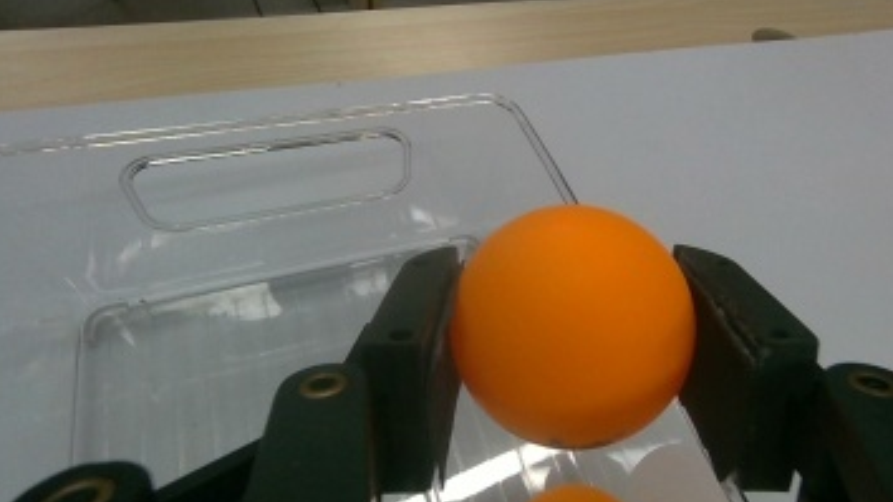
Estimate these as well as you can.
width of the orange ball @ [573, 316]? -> My estimate is 3.3 cm.
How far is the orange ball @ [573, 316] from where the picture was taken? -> Depth: 6.9 cm.
